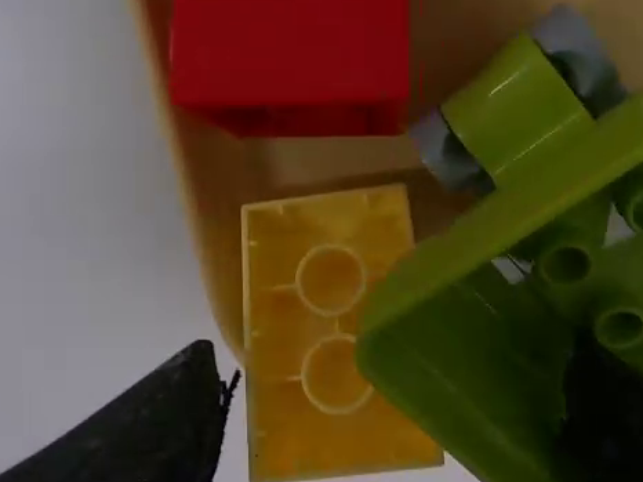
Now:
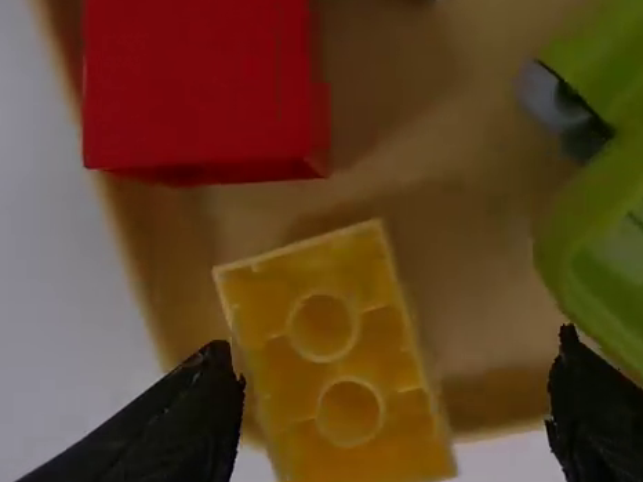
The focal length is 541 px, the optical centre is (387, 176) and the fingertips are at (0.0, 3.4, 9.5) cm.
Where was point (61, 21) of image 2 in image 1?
out of view
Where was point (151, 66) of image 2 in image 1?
[240, 0]
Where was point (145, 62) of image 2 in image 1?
out of view
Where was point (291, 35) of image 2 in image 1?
out of view
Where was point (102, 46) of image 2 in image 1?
out of view
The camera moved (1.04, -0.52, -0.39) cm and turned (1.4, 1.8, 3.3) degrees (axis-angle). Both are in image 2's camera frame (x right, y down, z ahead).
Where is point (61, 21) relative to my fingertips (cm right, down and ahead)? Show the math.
Match in image 1: out of view, so can't triangulate
Depth ≈ 8.9 cm
Right of the camera = (x - centre x) · depth / focal length = (61 - 387) · 8.9 / 541 = -5.4 cm
Down from the camera = (y - centre y) · depth / focal length = (21 - 176) · 8.9 / 541 = -2.5 cm
Offset = (right, down, depth) - fingertips = (-5.4, -2.5, 8.9) - (0.0, 3.4, 9.5) = (-5.4, -5.9, -0.6) cm
Would the fingertips close on that exact spot? no
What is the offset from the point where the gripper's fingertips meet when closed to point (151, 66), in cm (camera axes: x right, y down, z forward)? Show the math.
Match in image 1: (240, 0)
Lens distortion: small
Corrected for the turn = (240, 0) rotated by (-1.4, -1.8, -3.3) degrees = (213, 22)
Parallax in x = 213 - 151 = 62 px
Pixels from centre = 213 - 387 = -174 px
Depth = (focal length · move right - pixels from centre · move ahead) / parallax = (541 · 1.04 - (-174) · (-0.39)) / 62 = (562.64 - 67.86) / 62 = 494.78 / 62 = 8.0 cm
Right of the camera = (x - centre x) · depth / focal length = (151 - 387) · 8.0 / 541 = -3.5 cm
Down from the camera = (y - centre y) · depth / focal length = (66 - 176) · 8.0 / 541 = -1.6 cm
Offset = (right, down, depth) - fingertips = (-3.5, -1.6, 8.0) - (0.0, 3.4, 9.5) = (-3.5, -5.0, -1.5) cm
Would the fingertips close on that exact spot? no
